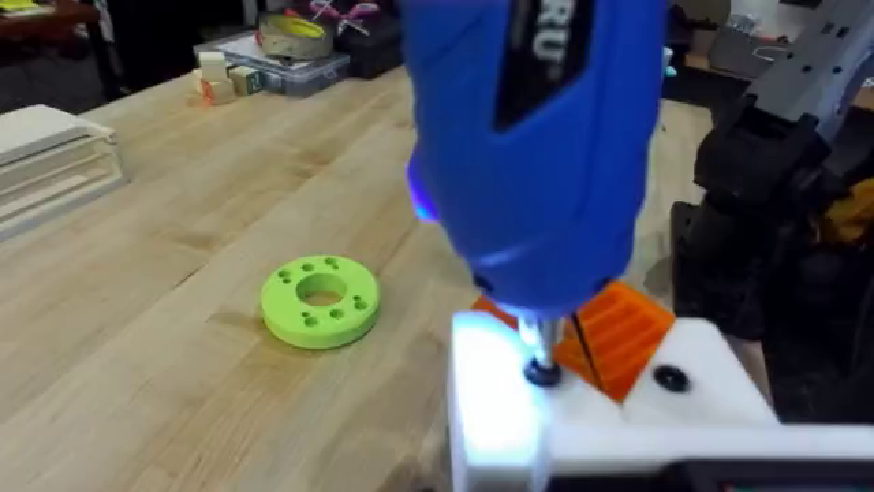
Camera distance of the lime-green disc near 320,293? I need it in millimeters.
Depth: 394 mm.
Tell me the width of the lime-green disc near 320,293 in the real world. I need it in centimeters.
About 8.4 cm.
